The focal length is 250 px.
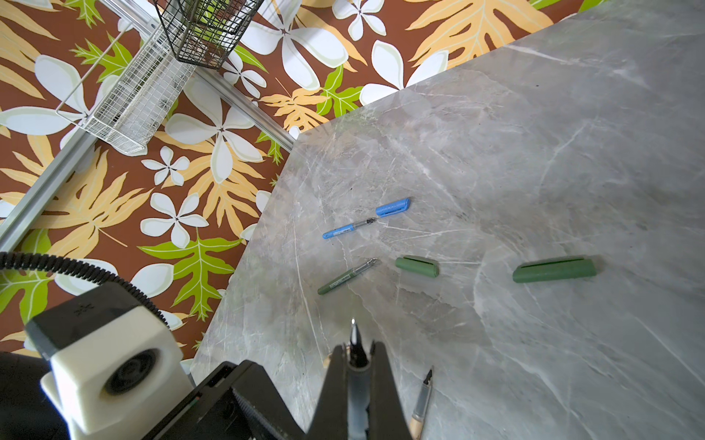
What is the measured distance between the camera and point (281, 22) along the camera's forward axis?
1.612ft

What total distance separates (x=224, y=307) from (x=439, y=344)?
0.579 meters

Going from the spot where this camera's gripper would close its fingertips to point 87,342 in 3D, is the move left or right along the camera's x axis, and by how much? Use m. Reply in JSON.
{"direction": "left", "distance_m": 0.101}

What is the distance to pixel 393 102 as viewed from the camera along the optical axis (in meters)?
0.524

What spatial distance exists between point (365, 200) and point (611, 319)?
0.326 metres

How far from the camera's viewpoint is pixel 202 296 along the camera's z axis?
0.708 m

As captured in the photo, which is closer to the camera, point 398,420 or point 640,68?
point 398,420

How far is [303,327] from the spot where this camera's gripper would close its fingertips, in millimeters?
348

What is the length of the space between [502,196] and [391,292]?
0.172 metres

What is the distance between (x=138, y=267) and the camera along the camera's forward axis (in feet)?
1.998

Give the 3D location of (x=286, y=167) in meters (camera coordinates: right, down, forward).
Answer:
(-0.203, -0.152, 0.778)

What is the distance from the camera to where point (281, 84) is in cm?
65.1

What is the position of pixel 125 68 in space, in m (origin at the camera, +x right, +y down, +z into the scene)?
(-0.522, -0.325, 0.571)

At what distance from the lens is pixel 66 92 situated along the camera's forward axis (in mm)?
523

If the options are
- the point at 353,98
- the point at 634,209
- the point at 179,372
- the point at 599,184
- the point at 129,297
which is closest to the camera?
the point at 129,297

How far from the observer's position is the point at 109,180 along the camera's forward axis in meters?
0.570

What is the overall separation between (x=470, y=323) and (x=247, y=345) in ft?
1.450

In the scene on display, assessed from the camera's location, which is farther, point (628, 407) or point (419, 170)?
point (419, 170)

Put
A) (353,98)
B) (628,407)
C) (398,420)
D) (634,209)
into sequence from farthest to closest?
(353,98) > (634,209) > (628,407) > (398,420)

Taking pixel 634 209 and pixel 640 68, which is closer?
pixel 634 209

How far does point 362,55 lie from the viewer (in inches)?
19.44

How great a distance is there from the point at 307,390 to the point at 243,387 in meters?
0.236

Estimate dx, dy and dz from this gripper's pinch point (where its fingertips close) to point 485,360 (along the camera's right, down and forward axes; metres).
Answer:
(0.124, 0.071, 0.134)

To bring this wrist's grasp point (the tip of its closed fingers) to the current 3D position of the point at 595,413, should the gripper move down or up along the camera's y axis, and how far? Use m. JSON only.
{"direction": "down", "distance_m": 0.077}

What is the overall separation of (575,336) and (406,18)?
1.494 ft

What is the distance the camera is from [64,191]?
0.523 m

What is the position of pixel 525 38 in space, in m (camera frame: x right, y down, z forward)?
(0.255, -0.246, 0.359)
